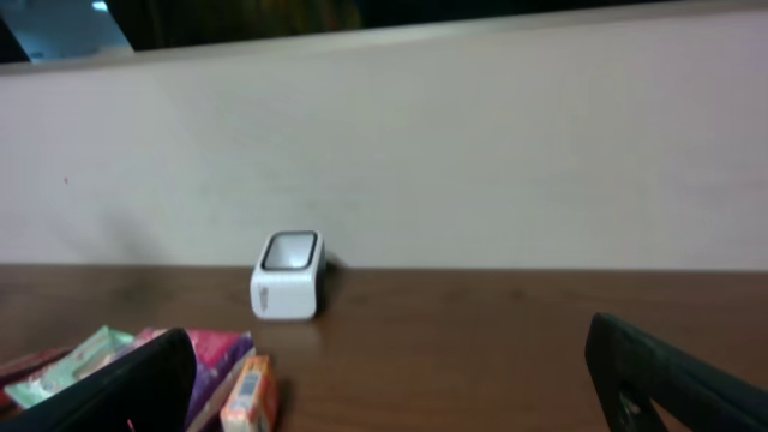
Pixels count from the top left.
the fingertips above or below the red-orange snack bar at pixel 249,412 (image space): Above.
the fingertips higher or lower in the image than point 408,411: Higher.
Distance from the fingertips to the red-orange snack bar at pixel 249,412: 26 centimetres.
